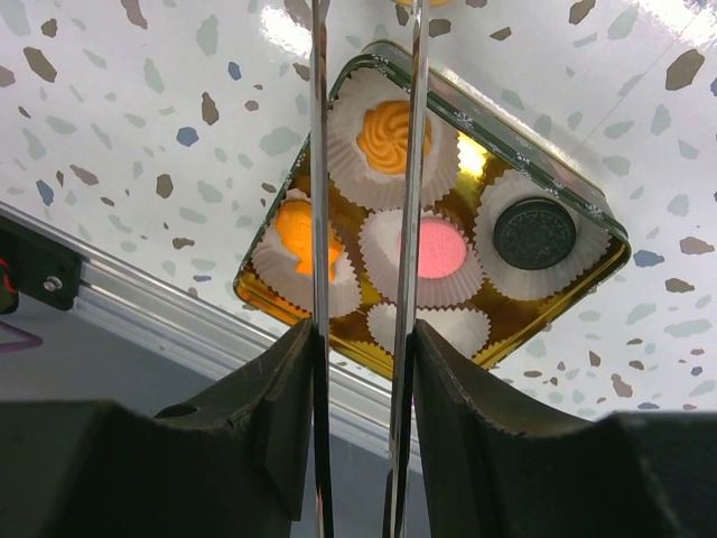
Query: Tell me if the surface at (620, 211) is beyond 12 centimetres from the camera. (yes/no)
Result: Yes.
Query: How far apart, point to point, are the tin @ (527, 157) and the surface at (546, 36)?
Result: 6.3 centimetres.
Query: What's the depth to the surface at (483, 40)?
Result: 22.3 centimetres.
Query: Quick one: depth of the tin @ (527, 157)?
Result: 21.4 centimetres.
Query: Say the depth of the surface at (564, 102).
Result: 23.4 centimetres.
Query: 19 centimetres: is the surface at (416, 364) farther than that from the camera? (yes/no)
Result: No.
